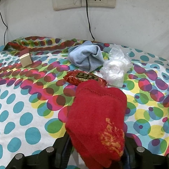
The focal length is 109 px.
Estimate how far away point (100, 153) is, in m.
0.080
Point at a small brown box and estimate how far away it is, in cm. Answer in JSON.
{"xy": [25, 58], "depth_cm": 21.6}
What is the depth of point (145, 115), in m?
0.140
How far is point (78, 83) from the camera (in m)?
0.167
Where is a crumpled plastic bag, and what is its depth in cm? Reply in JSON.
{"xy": [116, 67], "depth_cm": 16.2}
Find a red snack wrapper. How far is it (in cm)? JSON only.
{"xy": [84, 77], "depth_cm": 16.3}
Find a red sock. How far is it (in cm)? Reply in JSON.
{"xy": [97, 115], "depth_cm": 9.1}
